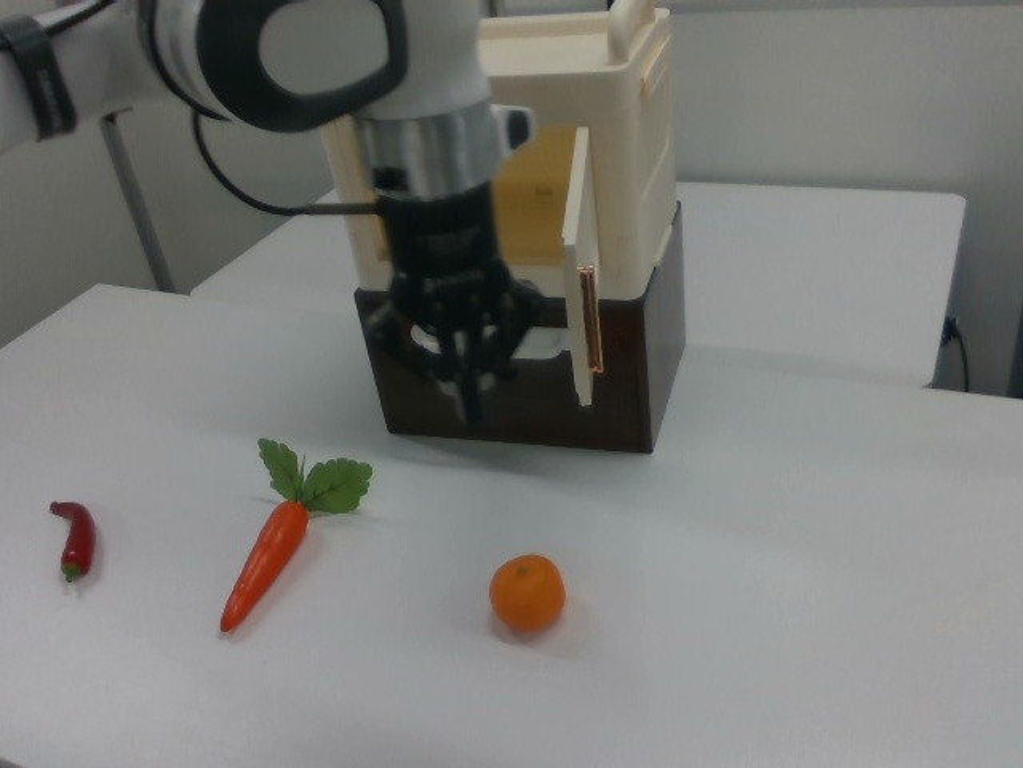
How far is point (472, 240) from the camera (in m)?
0.62
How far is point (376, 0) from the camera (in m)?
0.51
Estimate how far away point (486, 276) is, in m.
0.65
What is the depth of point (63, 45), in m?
0.55
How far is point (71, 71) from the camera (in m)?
0.55
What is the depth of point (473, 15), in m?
0.56
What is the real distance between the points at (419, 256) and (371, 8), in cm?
15.8
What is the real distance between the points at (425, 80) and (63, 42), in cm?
20.4
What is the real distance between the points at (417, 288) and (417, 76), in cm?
14.5
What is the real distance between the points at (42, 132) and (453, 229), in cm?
24.2
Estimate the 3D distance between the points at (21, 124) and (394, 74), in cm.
21.0
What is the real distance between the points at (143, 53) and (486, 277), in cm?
24.9
